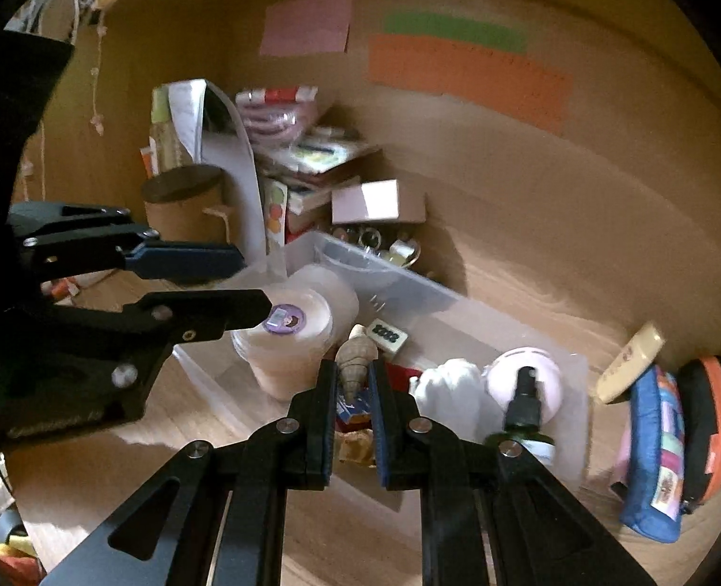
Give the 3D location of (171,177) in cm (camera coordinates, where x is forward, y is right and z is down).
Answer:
(24.5, -19.8, -12.4)

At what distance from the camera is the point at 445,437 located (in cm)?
7.3

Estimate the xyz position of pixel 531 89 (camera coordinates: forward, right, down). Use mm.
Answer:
(178, 153, -179)

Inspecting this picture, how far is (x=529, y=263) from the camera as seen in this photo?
10.33 inches

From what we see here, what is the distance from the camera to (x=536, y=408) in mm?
125

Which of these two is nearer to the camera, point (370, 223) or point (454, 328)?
point (454, 328)

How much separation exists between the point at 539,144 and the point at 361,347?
0.780 ft

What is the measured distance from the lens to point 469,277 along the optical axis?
0.31 m

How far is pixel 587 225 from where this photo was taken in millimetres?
209

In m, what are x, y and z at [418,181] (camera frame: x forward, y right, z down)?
(0.290, 0.062, -0.118)

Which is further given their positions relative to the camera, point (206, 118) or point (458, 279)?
point (458, 279)

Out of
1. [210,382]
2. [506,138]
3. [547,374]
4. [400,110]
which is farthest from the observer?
[400,110]

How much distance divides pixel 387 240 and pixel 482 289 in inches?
4.76

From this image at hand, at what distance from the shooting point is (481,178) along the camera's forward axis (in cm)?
25.2

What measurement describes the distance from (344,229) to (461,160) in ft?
0.44

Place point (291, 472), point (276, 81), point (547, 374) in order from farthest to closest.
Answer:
point (276, 81), point (547, 374), point (291, 472)

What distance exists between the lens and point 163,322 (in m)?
0.08

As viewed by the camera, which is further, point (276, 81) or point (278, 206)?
point (276, 81)

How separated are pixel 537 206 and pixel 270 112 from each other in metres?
0.28

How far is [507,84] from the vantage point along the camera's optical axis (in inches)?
7.41

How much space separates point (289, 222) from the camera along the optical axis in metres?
0.27

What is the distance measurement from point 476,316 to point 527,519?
0.565 feet

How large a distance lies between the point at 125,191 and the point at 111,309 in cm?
17.6
